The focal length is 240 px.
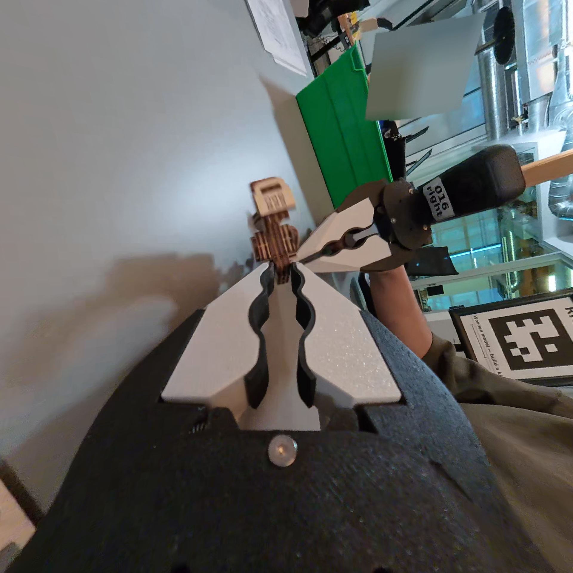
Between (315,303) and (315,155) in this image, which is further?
(315,155)

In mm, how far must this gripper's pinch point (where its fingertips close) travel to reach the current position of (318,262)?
68

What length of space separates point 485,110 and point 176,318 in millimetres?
7065

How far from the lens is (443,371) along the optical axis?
1.313 feet

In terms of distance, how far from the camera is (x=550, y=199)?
9.934 feet

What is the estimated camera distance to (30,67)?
91 millimetres

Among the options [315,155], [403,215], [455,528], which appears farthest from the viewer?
[315,155]

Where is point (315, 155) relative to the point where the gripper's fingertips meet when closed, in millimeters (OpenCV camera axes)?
(50, -212, 262)

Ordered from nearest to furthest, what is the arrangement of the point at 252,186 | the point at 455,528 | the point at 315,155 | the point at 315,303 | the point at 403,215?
1. the point at 455,528
2. the point at 315,303
3. the point at 252,186
4. the point at 403,215
5. the point at 315,155

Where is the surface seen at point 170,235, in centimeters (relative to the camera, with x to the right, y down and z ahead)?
(-6.2, -2.7, 12.9)

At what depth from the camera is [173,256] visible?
0.127m

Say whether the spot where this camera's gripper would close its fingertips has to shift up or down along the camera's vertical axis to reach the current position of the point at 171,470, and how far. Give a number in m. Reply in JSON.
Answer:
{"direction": "down", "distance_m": 0.050}

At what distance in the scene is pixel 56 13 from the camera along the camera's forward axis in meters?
0.103

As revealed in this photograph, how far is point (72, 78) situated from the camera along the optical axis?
0.103m

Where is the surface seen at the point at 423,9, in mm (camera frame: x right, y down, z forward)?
(475, -962, 835)

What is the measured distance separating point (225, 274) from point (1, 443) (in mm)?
112

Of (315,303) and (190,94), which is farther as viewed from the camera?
(190,94)

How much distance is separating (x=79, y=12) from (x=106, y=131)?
0.058m

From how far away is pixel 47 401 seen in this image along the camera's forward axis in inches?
3.00

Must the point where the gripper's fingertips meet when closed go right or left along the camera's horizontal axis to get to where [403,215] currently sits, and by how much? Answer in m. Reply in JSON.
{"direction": "right", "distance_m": 0.119}

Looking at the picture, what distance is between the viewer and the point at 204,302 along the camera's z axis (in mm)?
139

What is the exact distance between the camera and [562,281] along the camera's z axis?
10.706 ft

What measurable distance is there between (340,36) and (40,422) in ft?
15.398

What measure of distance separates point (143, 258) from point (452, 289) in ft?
17.655

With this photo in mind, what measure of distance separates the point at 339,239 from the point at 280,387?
136mm

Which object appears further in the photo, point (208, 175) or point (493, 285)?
point (493, 285)

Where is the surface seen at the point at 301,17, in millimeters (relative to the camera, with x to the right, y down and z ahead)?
(153, -2722, 2435)
